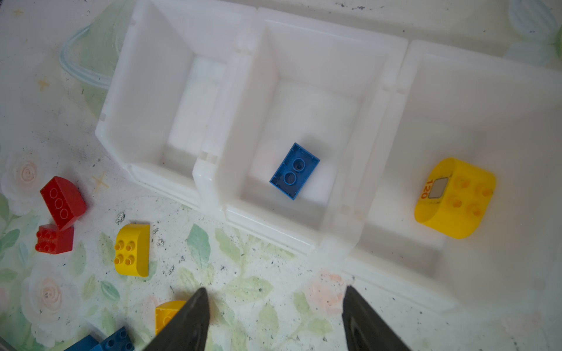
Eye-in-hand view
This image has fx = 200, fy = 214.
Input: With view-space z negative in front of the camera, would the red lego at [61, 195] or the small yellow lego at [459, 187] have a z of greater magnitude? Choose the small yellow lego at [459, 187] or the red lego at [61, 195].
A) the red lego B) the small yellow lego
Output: A
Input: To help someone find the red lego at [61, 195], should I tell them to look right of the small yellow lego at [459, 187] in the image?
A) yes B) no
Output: B
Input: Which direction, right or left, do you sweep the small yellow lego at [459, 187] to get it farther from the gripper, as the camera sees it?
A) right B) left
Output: A
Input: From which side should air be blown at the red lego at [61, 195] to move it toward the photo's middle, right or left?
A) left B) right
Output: A
